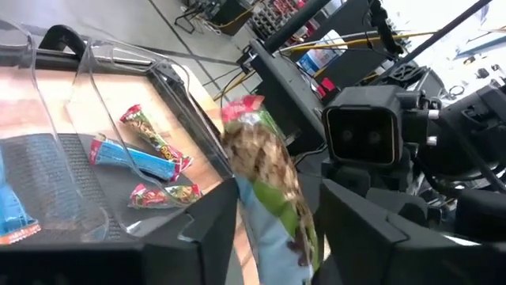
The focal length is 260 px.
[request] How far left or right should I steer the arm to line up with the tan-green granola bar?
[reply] 0.6 cm left
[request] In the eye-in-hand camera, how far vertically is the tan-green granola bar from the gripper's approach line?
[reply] 1.2 cm up
